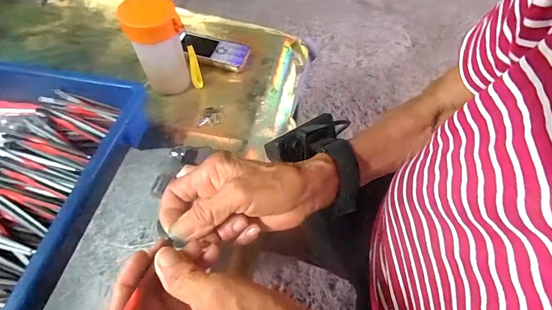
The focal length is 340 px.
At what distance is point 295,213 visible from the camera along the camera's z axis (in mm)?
257

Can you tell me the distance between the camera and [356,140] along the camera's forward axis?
29.9 cm

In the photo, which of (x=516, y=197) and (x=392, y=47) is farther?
(x=392, y=47)

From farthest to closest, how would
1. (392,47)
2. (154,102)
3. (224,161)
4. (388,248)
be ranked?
(392,47) → (154,102) → (388,248) → (224,161)

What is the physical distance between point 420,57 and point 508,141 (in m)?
1.359

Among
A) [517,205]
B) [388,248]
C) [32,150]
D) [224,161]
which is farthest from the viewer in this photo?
[32,150]

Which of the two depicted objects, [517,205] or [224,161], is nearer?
[517,205]

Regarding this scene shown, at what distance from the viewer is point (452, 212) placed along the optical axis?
23.0cm

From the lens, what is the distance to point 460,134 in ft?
0.794

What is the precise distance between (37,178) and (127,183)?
0.094 m

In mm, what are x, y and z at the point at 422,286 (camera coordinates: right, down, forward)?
(114, 102, 256)

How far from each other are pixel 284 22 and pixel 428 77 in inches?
25.70

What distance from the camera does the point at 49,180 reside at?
386 millimetres

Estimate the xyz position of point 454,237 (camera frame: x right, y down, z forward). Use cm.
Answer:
(12.5, 5.8, 22.7)

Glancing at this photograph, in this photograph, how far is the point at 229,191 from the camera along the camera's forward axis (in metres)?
0.235

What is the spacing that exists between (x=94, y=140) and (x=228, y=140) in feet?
0.538

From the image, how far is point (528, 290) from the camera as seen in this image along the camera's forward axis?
0.175 m

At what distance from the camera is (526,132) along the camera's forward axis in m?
0.184

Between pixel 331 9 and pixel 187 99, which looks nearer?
pixel 187 99

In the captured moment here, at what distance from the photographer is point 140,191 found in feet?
1.242

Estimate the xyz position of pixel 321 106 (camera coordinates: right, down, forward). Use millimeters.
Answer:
(174, -183, 1252)

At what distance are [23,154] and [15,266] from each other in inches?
4.94

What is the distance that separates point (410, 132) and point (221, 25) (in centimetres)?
44.0
